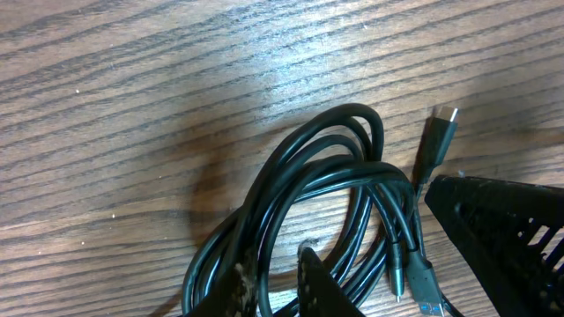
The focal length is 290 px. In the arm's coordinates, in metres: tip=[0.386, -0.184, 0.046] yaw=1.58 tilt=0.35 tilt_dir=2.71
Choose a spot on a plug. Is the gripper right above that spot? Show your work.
Plug: pixel (419, 272)
Going straight down, the gripper lands at: (274, 241)
Gap right in the image: about 0.084 m
Gap up in the image: about -0.036 m
Image right, in the arm's axes = (cos(yaw), sin(yaw)) = (cos(1.58), sin(1.58)) = (-0.009, 1.000)
Image up, in the arm's axes = (-sin(yaw), cos(yaw)) = (-1.000, -0.009)
Move = gap right * image right + gap up * image up = 0.084 * (-0.009, 1.000) + (-0.036) * (-1.000, -0.009) = (0.035, 0.084) m
New position = tip + move = (0.386, -0.184) + (0.035, 0.084) = (0.421, -0.100) m
Distance to move = sqrt(0.035^2 + 0.084^2) = 0.091 m
Lined up (within 0.02 m)? 0.091 >= 0.02, so no
